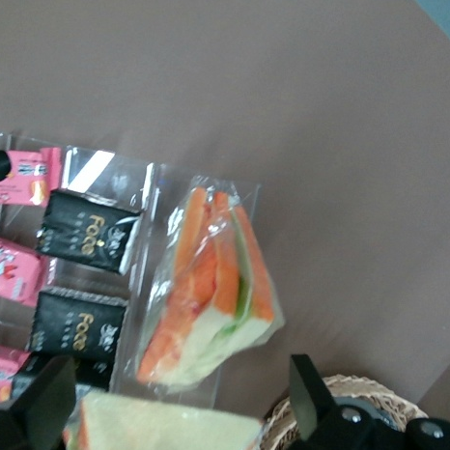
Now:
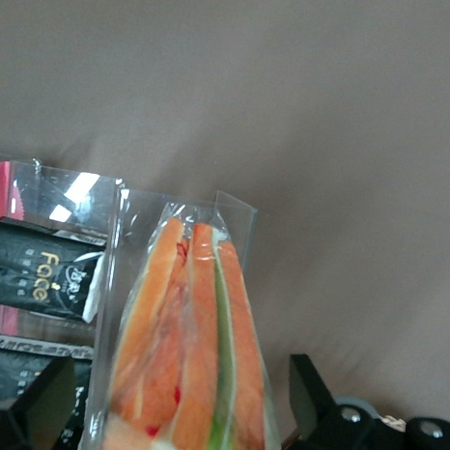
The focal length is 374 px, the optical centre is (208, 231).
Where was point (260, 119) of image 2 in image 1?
[260, 121]
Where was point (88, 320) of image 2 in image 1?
[123, 272]
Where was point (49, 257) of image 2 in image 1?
[96, 219]
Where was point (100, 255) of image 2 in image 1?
[136, 219]
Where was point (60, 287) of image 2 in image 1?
[103, 244]
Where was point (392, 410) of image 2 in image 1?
[367, 373]
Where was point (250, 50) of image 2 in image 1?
[253, 65]
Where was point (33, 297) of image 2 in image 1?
[81, 252]
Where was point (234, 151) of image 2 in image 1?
[238, 147]
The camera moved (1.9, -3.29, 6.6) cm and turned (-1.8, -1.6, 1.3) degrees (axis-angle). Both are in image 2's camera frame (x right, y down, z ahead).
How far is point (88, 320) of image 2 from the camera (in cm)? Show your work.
In image 1: (123, 272)
Lens distortion: small
With the camera's turn undone = (123, 272) rotated by (1.8, 1.6, -1.3) degrees = (135, 262)
Disparity in y = 262 - 320 = -58 px
Pixels from centre = 262 - 231 = 31 px
Depth = (focal length * move down - pixels from centre * move ahead) / disparity = (374 * (-3.29) - 31 * 6.6) / (-58) = (-1230.46 - 204.6) / (-58) = -1435.06 / (-58) = 24.7 cm
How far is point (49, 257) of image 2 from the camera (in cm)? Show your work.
In image 1: (96, 219)
Lens distortion: small
With the camera's turn undone = (96, 219) rotated by (1.8, 1.6, -1.3) degrees = (107, 210)
Disparity in x = 107 - 49 = 58 px
Pixels from centre = 107 - 208 = -101 px
Depth = (focal length * move right - pixels from centre * move ahead) / disparity = (374 * 1.9 - (-101) * 6.6) / 58 = (710.6 - (-666.6)) / 58 = 1377.2 / 58 = 23.7 cm
